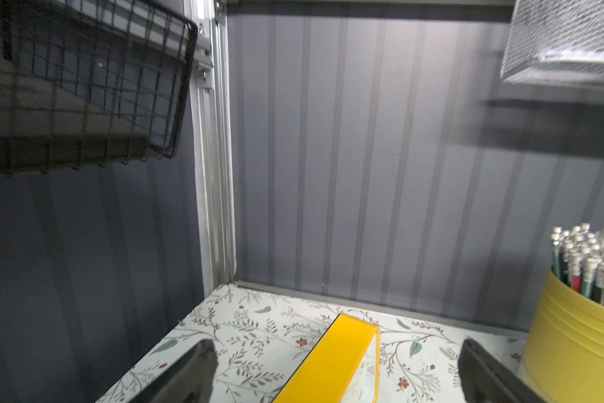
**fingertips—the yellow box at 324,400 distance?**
116 millimetres.

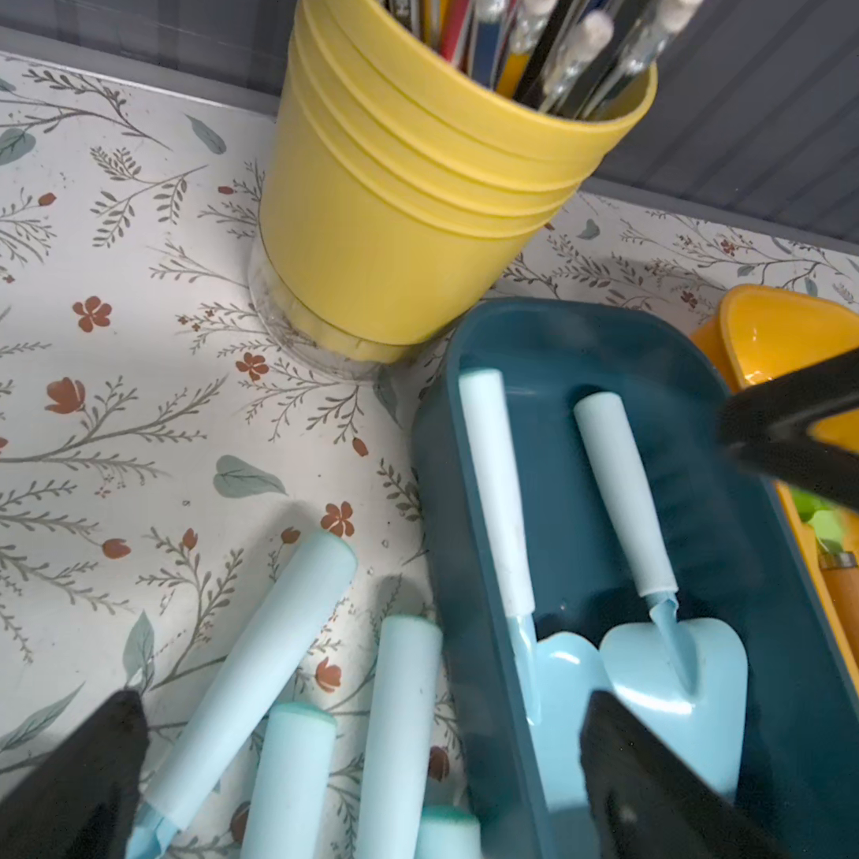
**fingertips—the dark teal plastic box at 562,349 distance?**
226 millimetres.

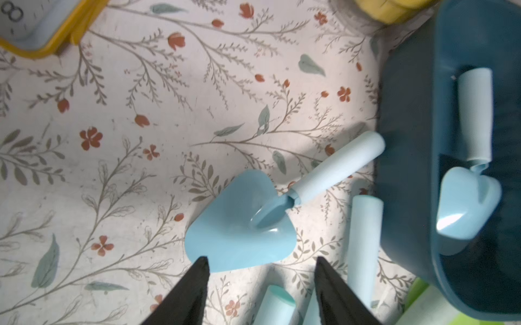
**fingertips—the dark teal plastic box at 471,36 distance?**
290 millimetres.

